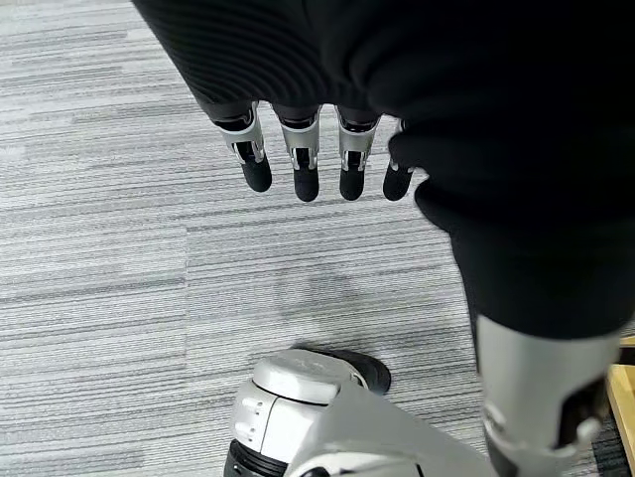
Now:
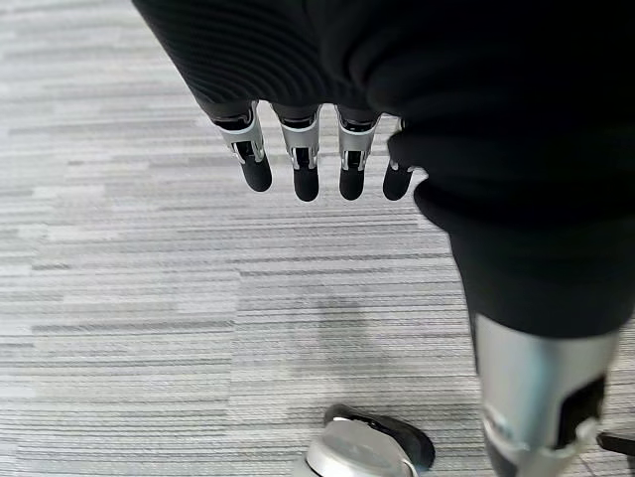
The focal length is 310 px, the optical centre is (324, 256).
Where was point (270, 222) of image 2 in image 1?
[214, 173]
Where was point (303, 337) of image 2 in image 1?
[259, 286]
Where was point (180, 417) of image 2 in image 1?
[137, 377]
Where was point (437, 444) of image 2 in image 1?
[393, 370]
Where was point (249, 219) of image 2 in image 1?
[191, 171]
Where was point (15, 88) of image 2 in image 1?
out of view
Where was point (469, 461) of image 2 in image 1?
[424, 381]
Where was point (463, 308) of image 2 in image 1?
[413, 244]
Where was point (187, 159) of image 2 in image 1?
[115, 111]
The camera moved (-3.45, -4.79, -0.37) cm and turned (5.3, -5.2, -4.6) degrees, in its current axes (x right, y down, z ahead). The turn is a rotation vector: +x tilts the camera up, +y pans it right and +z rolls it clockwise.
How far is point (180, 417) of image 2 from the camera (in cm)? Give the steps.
In image 1: (137, 377)
Lens distortion: small
Corrected for the turn = (137, 377) rotated by (-5.3, 5.2, 4.6) degrees = (157, 390)
Parallax in y = 390 - 417 = -27 px
Pixels from centre = 390 - 256 = 134 px
Depth = (focal length · move down - pixels from centre · move ahead) / parallax = (310 · (-4.79) - 134 · (-0.37)) / (-27) = (-1484.9 - (-49.58)) / (-27) = -1435.32 / (-27) = 53.2 cm
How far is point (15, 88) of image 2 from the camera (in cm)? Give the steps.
In image 1: out of view, so can't triangulate
Depth ≈ 82.7 cm
